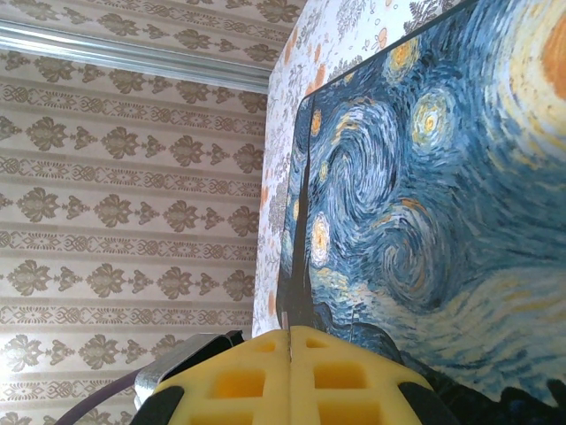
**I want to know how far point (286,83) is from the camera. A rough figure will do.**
Maybe 0.56 metres.

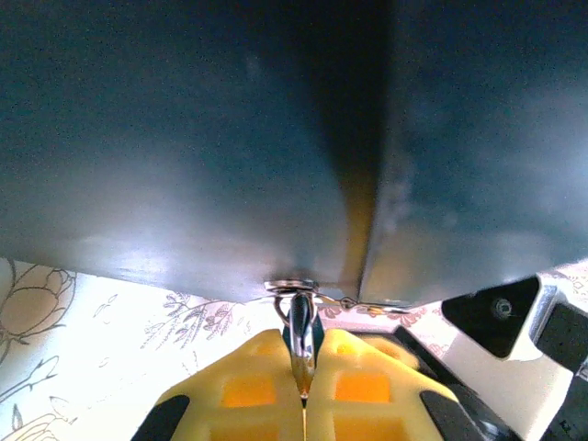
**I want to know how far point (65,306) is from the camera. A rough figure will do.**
Maybe 0.08 metres.

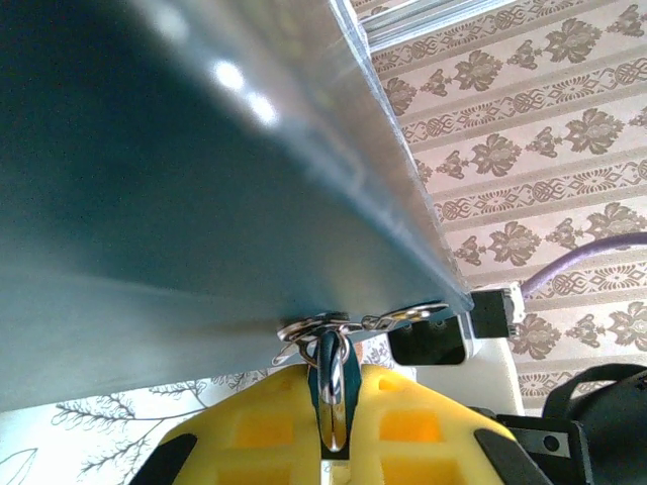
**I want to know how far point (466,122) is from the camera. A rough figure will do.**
Maybe 0.63 metres.

